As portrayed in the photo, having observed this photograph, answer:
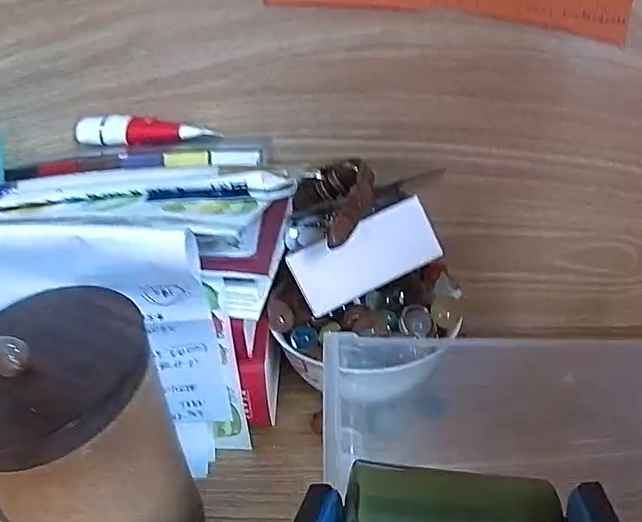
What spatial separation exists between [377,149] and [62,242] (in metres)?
0.191

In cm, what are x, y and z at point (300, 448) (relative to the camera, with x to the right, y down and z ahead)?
(-1.4, 10.0, 27.5)

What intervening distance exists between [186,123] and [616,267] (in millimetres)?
306

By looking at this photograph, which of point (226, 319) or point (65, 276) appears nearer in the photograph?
point (65, 276)

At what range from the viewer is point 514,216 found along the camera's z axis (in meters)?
0.326

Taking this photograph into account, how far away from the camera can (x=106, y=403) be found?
0.498 ft

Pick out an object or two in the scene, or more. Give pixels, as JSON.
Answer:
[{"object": "clear bin", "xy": [545, 401]}]

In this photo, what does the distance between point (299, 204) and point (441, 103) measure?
3.94 inches

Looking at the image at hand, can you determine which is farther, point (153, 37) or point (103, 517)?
point (153, 37)

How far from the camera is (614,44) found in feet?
0.878

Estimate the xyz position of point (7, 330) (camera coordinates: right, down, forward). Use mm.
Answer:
(-126, 19, 182)

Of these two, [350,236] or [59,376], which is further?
[350,236]

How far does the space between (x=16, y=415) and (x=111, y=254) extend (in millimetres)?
66

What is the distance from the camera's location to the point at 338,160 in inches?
12.37

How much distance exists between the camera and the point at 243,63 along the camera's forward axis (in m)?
0.288

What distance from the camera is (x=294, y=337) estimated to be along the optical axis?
270 millimetres

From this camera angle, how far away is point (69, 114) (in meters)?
0.298

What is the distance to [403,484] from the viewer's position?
0.110 metres
